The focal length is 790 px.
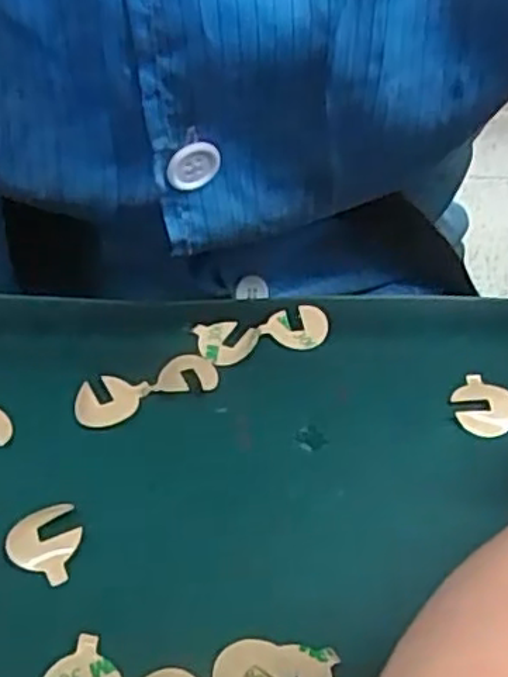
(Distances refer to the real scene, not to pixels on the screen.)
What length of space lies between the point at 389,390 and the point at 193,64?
116 millimetres

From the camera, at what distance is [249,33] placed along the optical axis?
238 mm

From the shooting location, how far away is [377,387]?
219 millimetres

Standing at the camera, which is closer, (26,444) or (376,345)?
(26,444)

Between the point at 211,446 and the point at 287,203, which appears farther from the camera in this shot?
the point at 287,203

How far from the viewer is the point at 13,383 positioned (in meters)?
0.22

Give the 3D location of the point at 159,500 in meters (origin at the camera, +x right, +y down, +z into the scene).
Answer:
(-0.024, 0.041, 0.196)

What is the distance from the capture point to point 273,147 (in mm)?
288

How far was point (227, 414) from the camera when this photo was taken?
8.41 inches

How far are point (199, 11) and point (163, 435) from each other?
0.400 ft

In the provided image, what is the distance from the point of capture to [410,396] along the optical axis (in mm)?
219

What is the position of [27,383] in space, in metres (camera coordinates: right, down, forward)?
(-0.063, 0.013, 0.220)

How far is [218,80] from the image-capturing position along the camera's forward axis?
0.824ft

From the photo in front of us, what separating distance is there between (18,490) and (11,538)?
14 mm

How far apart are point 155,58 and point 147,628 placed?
0.542ft

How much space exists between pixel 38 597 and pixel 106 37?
0.522 ft

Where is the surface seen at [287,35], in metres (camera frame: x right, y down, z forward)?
(0.010, -0.090, 0.241)

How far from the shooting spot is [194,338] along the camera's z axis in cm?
23.1

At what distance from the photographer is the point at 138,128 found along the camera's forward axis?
26.5 cm

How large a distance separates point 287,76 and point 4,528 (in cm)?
16.0

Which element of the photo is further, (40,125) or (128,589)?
(40,125)

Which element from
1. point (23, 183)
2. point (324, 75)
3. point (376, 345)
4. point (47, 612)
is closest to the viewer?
point (47, 612)

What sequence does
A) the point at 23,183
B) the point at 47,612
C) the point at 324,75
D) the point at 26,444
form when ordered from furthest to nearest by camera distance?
the point at 23,183
the point at 324,75
the point at 26,444
the point at 47,612
